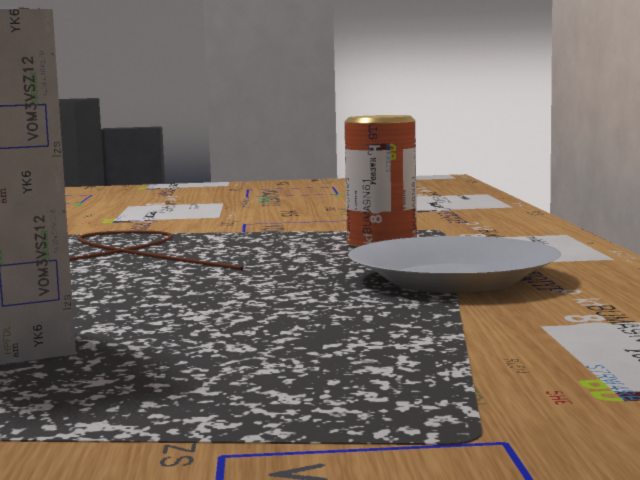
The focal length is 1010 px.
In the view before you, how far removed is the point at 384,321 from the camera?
0.665 meters

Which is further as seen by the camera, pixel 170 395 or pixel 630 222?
pixel 630 222

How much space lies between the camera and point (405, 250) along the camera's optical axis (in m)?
0.847

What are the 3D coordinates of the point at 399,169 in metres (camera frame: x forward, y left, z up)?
(0.917, -0.072, 0.064)

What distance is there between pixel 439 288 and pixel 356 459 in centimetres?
32.4

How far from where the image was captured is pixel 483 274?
714 mm

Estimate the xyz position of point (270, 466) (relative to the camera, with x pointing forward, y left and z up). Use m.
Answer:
(0.425, 0.021, -0.095)

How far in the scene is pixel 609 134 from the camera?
4.425 ft

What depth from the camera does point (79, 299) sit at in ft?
2.485

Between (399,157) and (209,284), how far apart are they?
22.6 centimetres

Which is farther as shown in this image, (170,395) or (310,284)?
(310,284)

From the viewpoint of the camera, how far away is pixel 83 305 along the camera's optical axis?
0.737 m

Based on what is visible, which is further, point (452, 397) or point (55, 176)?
point (55, 176)

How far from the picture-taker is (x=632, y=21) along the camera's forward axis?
1251 millimetres

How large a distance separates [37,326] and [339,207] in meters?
0.690

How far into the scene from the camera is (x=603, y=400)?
498 millimetres

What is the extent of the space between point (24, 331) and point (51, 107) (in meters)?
0.131
